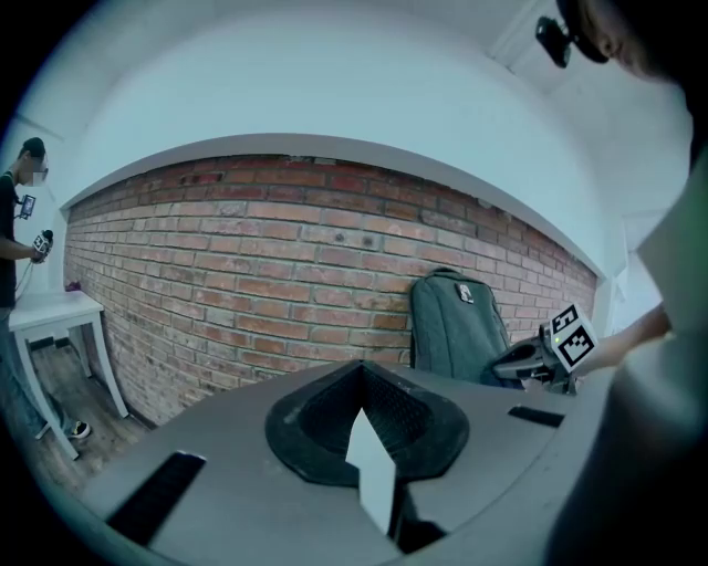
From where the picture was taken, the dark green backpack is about 32.2 centimeters away.
